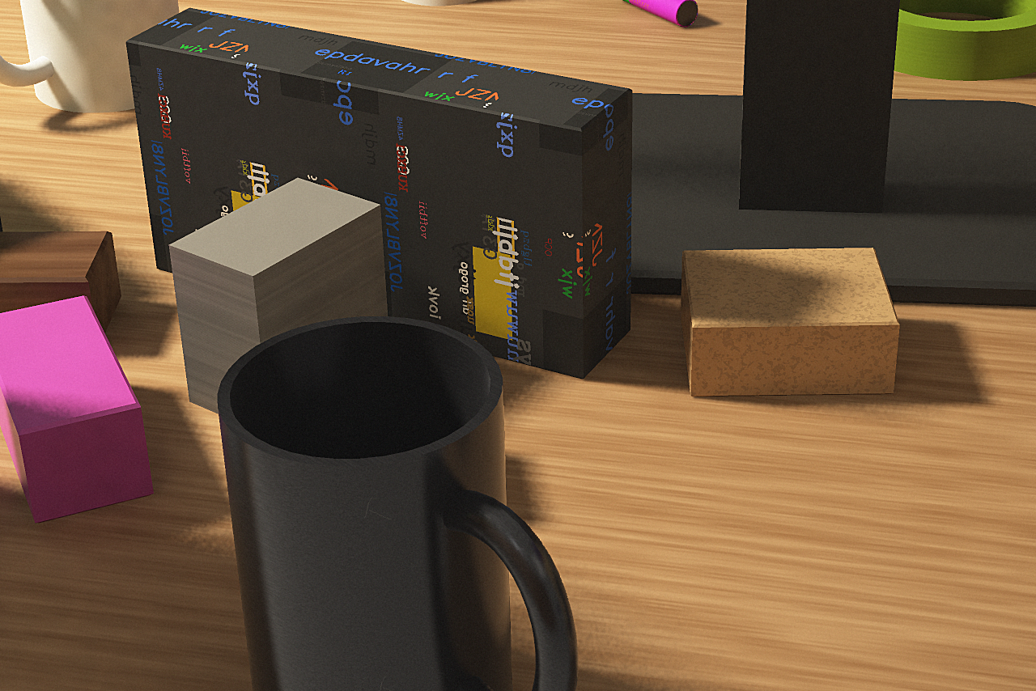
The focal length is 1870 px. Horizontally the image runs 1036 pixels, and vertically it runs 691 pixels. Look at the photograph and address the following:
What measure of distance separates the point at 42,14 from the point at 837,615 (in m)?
0.484

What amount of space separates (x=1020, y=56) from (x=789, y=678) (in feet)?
1.460

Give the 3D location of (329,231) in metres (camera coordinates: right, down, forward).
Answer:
(-0.061, -0.037, 0.610)

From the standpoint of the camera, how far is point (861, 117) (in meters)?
0.704

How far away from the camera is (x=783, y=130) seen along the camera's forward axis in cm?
71.0

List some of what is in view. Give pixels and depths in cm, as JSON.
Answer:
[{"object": "block", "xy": [69, 412], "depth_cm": 56.7}]

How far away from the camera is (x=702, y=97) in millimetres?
825

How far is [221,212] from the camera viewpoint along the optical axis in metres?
0.687

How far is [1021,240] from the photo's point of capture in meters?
0.701

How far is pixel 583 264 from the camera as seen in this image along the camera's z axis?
61.8cm

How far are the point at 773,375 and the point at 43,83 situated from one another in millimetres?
401

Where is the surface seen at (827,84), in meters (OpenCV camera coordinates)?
(0.116, -0.097, 0.699)

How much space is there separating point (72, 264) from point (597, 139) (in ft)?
0.638

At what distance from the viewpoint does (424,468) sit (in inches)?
16.76

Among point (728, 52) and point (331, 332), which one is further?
point (728, 52)

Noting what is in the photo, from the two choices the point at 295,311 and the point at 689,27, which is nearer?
the point at 295,311

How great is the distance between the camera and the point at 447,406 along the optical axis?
1.580ft

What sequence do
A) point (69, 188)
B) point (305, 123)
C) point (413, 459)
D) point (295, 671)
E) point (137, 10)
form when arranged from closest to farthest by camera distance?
point (413, 459) → point (295, 671) → point (305, 123) → point (69, 188) → point (137, 10)
